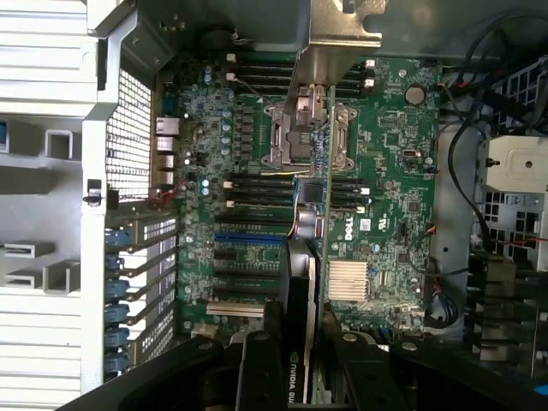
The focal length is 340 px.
I want to know how far the spot at [91, 73] is from the camera. Give it in inches.
Answer:
~9.5 inches
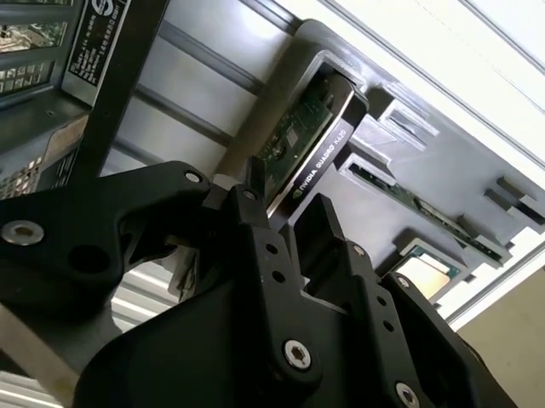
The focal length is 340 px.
I want to know how far the spot at [302, 172] is from the camera. Give it in inches.
Answer:
~5.7 inches
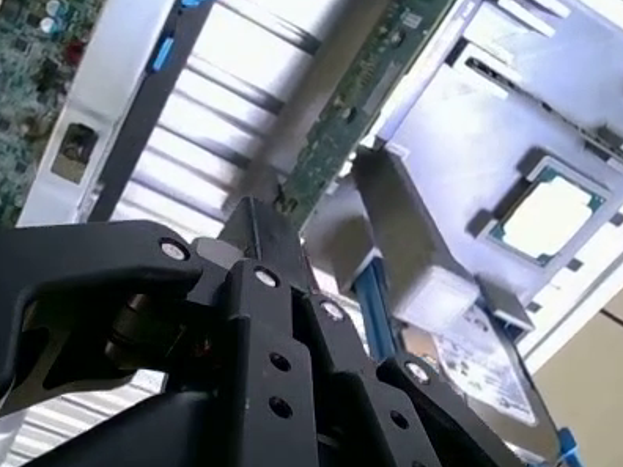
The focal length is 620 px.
I want to know how far the spot at [92, 84] is from the camera. Give it in inches.
Answer:
~7.0 inches
